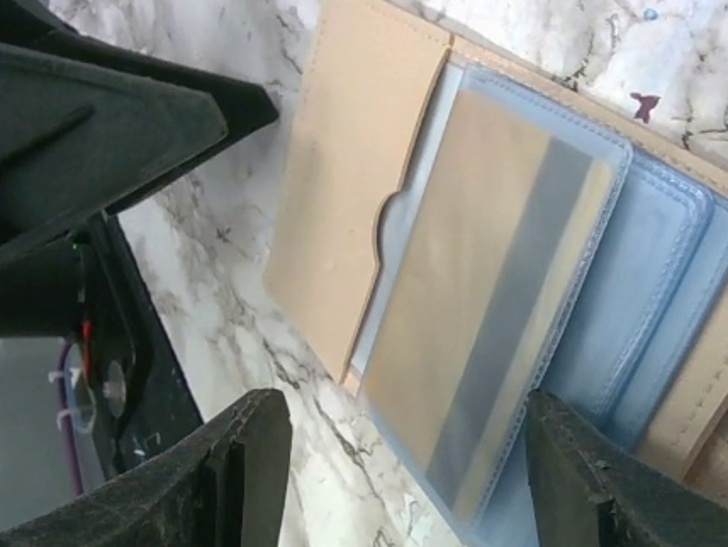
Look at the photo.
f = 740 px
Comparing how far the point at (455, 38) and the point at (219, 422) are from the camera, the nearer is the point at (219, 422).
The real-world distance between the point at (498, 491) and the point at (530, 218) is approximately 6.1 centimeters.
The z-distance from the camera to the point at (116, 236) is 42.1 centimeters.
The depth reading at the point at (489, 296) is 16.1 centimeters.
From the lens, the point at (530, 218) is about 15.1 centimeters away.
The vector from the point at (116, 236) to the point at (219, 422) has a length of 32.1 centimeters.
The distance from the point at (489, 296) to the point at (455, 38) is 6.6 centimeters.
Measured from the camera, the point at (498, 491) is 15.9 centimeters away.
